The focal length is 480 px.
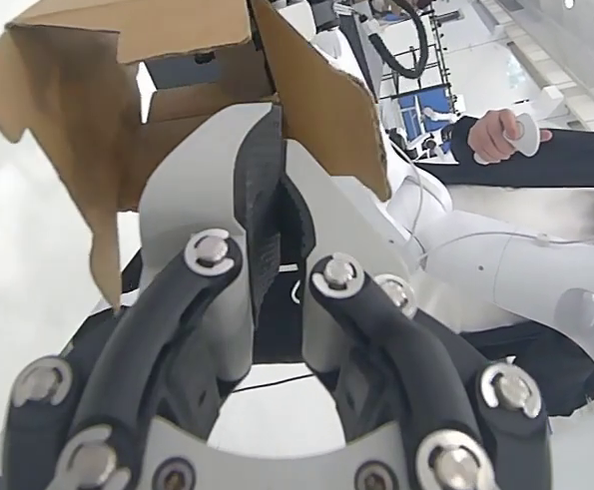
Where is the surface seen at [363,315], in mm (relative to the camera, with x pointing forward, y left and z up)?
(83, -11, -11)

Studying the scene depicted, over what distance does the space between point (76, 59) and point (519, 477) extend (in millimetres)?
172

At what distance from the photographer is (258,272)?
0.115 metres

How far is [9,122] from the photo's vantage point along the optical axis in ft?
0.402

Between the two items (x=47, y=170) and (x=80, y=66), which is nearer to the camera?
(x=80, y=66)

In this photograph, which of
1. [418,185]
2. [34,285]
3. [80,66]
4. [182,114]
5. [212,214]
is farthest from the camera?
[418,185]

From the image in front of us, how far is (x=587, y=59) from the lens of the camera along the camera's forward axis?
621.7cm

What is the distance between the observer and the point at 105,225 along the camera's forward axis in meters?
0.185

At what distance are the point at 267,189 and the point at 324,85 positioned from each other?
0.058 metres

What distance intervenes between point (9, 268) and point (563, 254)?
51.9 cm

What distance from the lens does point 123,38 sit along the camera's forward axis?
120mm

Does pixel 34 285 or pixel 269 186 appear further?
pixel 34 285

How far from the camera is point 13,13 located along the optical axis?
435 mm

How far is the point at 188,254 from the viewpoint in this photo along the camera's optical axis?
0.287 ft

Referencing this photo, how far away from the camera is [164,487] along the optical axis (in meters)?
0.066

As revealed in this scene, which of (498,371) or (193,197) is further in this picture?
(193,197)

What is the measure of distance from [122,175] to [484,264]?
409 mm

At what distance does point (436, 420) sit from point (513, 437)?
1.3 cm

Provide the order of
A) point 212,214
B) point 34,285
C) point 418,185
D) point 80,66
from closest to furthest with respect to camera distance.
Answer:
1. point 212,214
2. point 80,66
3. point 34,285
4. point 418,185

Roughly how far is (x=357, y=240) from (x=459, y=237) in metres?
0.453

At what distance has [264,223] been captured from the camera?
0.117m

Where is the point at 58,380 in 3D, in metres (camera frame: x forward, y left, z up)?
(0.076, 0.037, -0.021)

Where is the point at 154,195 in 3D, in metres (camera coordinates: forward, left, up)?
(0.102, 0.031, 0.011)
